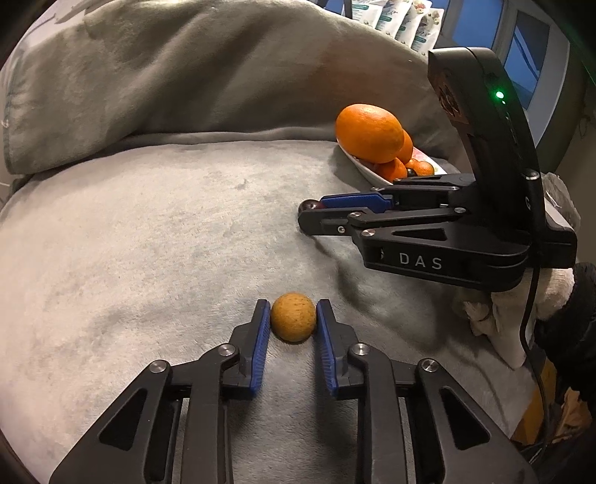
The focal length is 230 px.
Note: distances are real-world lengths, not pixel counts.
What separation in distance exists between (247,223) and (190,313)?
3.02 inches

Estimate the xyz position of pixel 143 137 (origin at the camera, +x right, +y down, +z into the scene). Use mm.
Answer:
(-176, -129, 203)

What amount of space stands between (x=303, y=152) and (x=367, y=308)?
195 mm

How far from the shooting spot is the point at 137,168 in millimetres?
178

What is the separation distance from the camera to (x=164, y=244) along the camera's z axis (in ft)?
0.445

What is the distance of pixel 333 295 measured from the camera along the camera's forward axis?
13.9 cm

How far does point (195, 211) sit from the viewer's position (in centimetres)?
16.0

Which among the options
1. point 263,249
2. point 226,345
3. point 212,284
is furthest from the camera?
point 263,249

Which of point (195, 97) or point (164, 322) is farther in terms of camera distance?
point (195, 97)

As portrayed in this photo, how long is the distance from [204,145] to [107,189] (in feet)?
0.395

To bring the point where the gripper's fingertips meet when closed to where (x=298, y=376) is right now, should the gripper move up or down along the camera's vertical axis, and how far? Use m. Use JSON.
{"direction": "down", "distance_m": 0.030}

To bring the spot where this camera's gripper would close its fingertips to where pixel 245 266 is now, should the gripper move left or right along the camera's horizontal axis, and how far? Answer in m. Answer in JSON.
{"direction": "left", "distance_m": 0.029}

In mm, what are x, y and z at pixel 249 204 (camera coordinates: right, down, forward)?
(-35, -34, 177)

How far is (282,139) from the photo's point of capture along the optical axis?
27.6 cm

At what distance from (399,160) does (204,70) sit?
0.780 ft

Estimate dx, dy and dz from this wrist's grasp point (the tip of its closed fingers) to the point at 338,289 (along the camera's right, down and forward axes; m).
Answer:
(0.029, -0.008, 0.012)

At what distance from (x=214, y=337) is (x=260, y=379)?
4.2 centimetres

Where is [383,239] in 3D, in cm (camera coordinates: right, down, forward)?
(4.0, -0.4, 9.7)

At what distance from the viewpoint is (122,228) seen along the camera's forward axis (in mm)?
134

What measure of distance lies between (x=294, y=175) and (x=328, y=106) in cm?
14.0

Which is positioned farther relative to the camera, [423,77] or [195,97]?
[423,77]

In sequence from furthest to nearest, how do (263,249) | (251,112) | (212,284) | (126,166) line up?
1. (251,112)
2. (126,166)
3. (263,249)
4. (212,284)

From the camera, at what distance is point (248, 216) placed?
16.8 cm

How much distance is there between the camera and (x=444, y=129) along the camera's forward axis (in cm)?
35.0

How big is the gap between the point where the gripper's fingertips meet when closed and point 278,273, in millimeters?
23

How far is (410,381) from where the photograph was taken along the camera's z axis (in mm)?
64

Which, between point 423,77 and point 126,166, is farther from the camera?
point 423,77
